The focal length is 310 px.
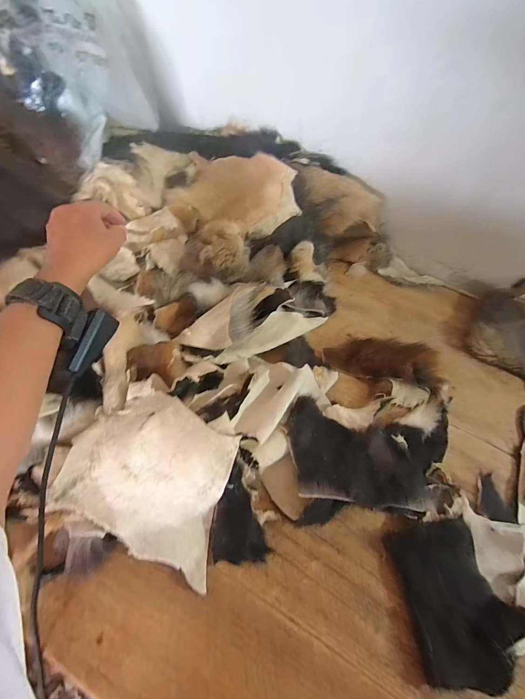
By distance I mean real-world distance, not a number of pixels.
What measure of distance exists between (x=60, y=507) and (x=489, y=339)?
61.8 cm

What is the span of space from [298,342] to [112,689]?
41.4 cm

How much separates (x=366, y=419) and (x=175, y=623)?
297 millimetres

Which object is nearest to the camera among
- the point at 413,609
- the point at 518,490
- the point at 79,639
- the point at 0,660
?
the point at 0,660

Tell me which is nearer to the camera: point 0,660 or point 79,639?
point 0,660

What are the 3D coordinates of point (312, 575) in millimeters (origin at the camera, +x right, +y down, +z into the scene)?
(54, 244, 331)

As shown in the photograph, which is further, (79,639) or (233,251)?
(233,251)

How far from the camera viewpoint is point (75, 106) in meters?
0.451

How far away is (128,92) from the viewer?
0.561 meters

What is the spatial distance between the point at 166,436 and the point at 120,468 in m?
0.056

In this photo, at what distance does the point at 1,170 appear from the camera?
1.326 feet

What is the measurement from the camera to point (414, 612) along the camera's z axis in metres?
0.317

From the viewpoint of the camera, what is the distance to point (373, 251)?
568 millimetres

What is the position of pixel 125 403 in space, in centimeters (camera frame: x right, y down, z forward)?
(-15.7, 6.2, 35.2)

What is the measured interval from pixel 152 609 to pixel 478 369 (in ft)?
1.764

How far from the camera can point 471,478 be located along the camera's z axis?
39.9cm

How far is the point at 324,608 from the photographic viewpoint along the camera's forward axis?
0.317 metres

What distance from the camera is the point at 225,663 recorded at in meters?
0.290

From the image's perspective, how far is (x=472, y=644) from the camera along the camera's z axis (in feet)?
0.982

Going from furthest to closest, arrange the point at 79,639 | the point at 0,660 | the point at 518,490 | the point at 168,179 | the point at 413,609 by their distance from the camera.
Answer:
the point at 168,179 → the point at 518,490 → the point at 413,609 → the point at 79,639 → the point at 0,660

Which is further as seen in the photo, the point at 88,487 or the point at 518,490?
the point at 518,490

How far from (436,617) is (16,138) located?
0.768 metres

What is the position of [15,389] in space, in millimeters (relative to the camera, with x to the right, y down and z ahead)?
(-178, 29, 221)
